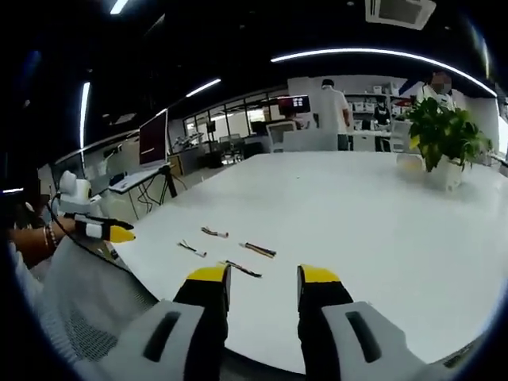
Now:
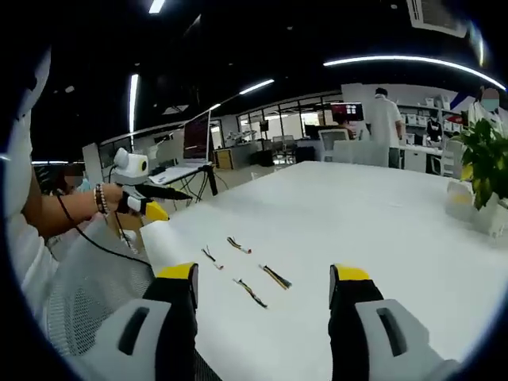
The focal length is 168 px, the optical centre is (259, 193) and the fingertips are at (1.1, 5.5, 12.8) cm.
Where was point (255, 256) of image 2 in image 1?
[233, 238]
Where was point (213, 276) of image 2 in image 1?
[199, 263]
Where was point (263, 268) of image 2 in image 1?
[244, 245]
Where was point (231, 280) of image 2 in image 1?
[217, 263]
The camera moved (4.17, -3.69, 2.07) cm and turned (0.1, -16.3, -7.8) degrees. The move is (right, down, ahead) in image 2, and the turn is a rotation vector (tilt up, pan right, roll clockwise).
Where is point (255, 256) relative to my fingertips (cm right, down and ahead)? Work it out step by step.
Match in image 1: (233, 238)
Lens distortion: small
Corrected for the turn = (233, 238) rotated by (-0.1, 16.3, 7.8) degrees = (275, 237)
Parallax in x = 275 - 255 = 20 px
Pixels from centre = 275 - 259 = 16 px
Depth = (focal length * move right - pixels from centre * move ahead) / parallax = (168 * 4.17 - 16 * 2.07) / 20 = (700.56 - 33.12) / 20 = 667.44 / 20 = 33.4 cm
Right of the camera ~ -0.8 cm
Down from the camera ~ 13.2 cm
Offset = (right, down, depth) - fingertips = (-0.8, 13.2, 33.4) - (1.1, 5.5, 12.8) = (-1.9, 7.7, 20.6) cm
Is that point where the fingertips would close? no
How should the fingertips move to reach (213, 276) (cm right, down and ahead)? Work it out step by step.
Match in image 1: (199, 263)
Lens distortion: too large to triangulate
Estimated depth ~ 29.1 cm
Right of the camera ~ -9.0 cm
Down from the camera ~ 16.2 cm
Offset = (right, down, depth) - fingertips = (-9.0, 16.2, 29.1) - (1.1, 5.5, 12.8) = (-10.1, 10.7, 16.3) cm
Is that point where the fingertips would close? no
